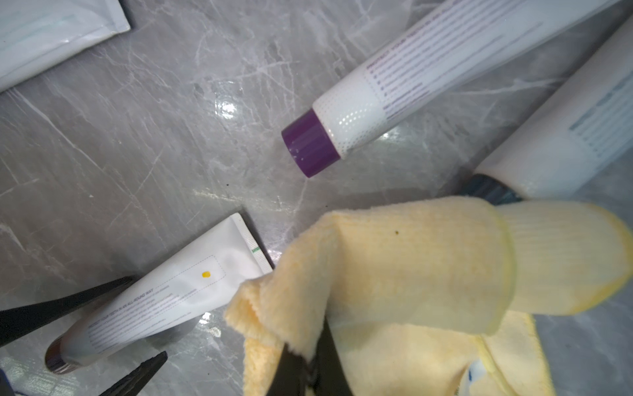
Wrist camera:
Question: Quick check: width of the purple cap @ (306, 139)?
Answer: 19 mm

